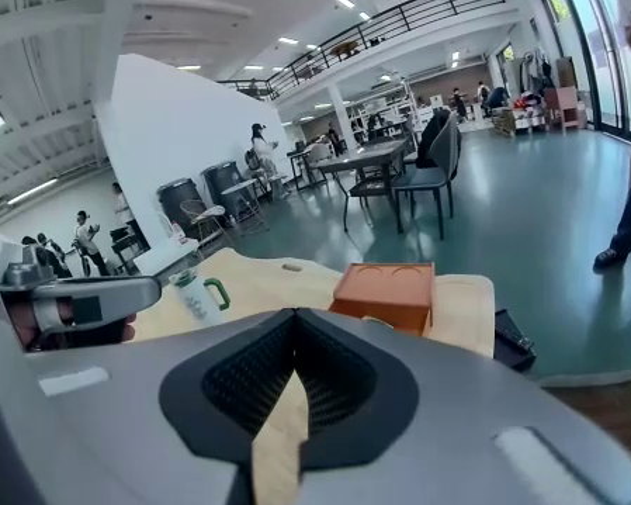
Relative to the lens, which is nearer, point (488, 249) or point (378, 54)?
point (488, 249)

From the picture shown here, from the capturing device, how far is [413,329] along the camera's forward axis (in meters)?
0.457

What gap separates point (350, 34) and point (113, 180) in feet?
23.809

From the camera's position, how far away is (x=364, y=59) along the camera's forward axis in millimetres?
3945

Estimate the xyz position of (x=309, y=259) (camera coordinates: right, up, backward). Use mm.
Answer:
(-46, -59, -1770)

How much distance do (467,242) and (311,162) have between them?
9.778ft

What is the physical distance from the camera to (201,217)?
94.21 inches

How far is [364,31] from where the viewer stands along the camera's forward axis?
3768 millimetres

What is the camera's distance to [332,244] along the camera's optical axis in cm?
186.8

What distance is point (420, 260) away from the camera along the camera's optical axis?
1292 millimetres

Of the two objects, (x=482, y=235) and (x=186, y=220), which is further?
(x=186, y=220)

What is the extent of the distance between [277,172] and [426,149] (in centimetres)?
287.5

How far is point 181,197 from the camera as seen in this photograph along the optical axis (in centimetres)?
266.6

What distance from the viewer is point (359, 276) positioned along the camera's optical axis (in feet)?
1.916

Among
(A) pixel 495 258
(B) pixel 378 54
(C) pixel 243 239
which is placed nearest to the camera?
(A) pixel 495 258

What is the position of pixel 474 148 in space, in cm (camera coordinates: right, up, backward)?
(269.8, 159.7, -283.8)

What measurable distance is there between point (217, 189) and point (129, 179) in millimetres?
1333

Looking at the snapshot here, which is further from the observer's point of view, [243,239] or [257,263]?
[243,239]

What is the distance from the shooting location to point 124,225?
11.793 ft

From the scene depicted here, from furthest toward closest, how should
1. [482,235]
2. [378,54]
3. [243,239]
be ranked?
[378,54], [243,239], [482,235]

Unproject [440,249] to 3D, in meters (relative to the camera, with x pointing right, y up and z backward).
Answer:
(0.818, -0.005, -1.313)

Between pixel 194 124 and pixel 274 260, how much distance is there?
3421 millimetres

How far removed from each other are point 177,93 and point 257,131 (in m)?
1.598
